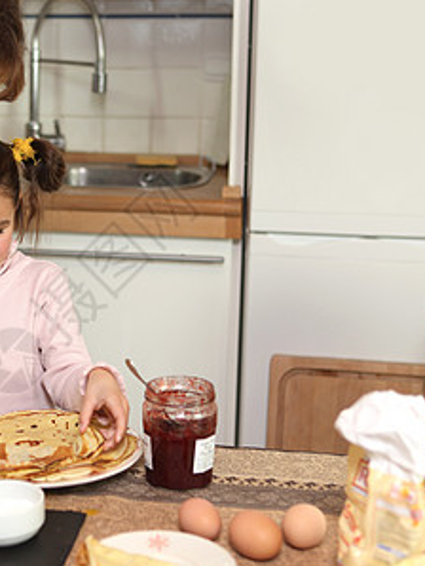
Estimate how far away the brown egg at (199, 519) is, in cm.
96.8
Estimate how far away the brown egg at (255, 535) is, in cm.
92.5
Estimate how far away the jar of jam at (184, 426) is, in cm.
109.0
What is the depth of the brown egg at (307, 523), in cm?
94.4
